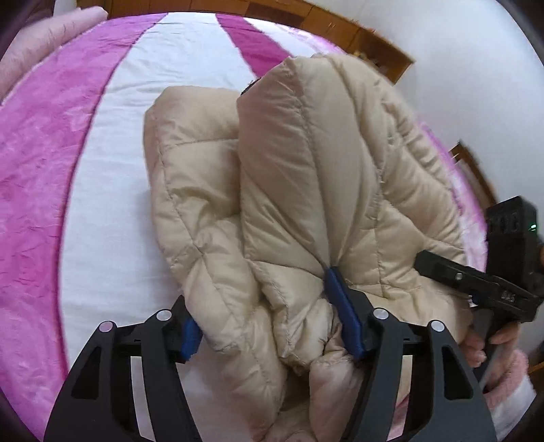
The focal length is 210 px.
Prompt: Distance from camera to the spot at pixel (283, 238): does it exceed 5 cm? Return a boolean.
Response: true

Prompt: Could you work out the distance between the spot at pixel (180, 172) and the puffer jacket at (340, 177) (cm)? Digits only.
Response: 7.3

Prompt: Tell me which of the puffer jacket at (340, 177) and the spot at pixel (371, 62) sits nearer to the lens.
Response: puffer jacket at (340, 177)

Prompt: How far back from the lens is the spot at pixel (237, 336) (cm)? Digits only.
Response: 7.2

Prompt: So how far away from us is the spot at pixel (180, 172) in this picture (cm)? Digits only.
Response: 8.9

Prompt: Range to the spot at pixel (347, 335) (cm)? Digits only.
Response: 7.2

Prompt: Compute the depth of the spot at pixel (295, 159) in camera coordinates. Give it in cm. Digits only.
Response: 8.4

